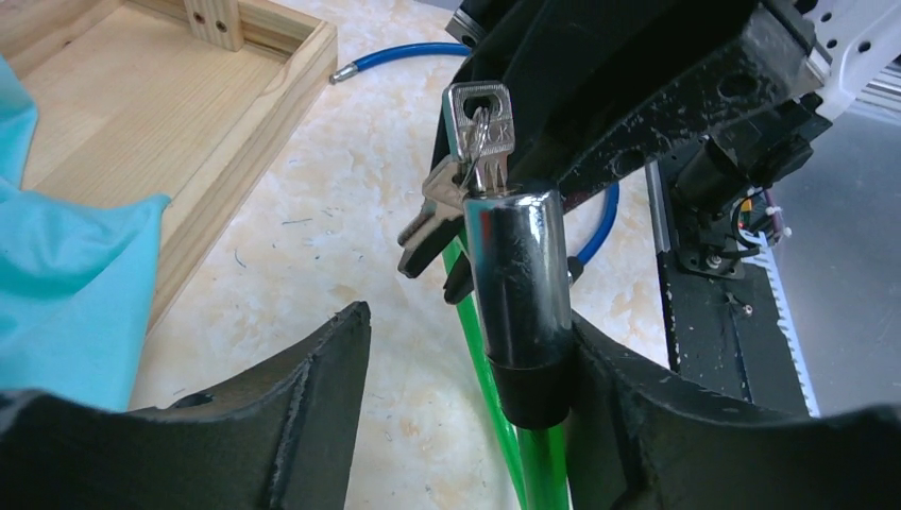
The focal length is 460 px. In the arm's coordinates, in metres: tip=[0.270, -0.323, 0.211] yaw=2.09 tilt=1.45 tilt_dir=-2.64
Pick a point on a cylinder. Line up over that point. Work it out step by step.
Cylinder: pixel (514, 220)
Spot straight below the gripper: (457, 314)
Offset right in the picture ≈ 0.003 m
Offset up in the picture ≈ -0.007 m (as if seen from straight overhead; perspective puts the point's pixel above the landing spot)
Picture right, in the arm's axes = (cos(yaw), sin(yaw)) = (cos(2.09), sin(2.09)) = (-0.496, 0.868)
Picture up, in the arm's axes = (-sin(yaw), cos(yaw)) = (-0.868, -0.496)
Move = offset right · picture right + offset up · picture up = 0.003 · (-0.496, 0.868) + (-0.007) · (-0.868, -0.496) = (0.005, 0.006) m
New position = tip + move = (0.270, -0.323) + (0.005, 0.006) = (0.275, -0.317) m
Distance to move = √(0.005² + 0.006²) = 0.008 m
Lined up to begin with (within 0.02 m)? 0.008 < 0.02, so yes
